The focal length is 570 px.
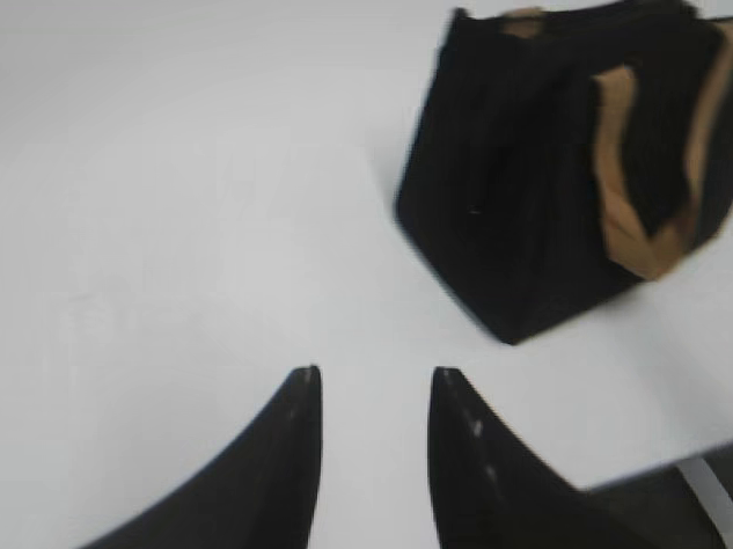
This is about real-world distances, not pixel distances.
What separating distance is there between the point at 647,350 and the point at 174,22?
22.59 inches

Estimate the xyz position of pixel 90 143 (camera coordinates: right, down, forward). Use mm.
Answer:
(-234, -112, 484)

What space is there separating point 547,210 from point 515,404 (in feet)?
0.380

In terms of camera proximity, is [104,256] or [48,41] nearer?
[104,256]

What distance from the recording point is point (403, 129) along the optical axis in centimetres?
50.8

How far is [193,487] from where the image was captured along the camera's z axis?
7.5 cm

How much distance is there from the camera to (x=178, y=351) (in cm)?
35.5

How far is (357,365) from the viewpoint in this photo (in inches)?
13.81

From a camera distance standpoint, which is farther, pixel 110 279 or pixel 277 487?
pixel 110 279

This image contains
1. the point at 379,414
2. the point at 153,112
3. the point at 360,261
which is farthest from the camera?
the point at 153,112

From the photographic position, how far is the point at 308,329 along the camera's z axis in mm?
367

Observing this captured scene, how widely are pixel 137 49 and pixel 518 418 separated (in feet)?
1.704

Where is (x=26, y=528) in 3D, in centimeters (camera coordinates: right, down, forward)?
(-16.9, 12.6, 28.8)

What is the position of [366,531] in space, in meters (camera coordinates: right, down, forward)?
(0.000, 0.128, 0.289)

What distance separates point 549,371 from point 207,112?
36.9 cm

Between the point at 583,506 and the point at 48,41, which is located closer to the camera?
the point at 583,506

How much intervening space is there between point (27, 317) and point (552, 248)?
0.327 metres

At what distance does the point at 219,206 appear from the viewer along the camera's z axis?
439 millimetres

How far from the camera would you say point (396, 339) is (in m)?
0.363

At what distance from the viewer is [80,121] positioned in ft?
1.655

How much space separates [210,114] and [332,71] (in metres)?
0.135

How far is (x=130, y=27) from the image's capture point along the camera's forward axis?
0.616 metres

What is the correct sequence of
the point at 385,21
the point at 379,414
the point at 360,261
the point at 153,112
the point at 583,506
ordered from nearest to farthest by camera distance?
the point at 583,506 < the point at 379,414 < the point at 360,261 < the point at 153,112 < the point at 385,21
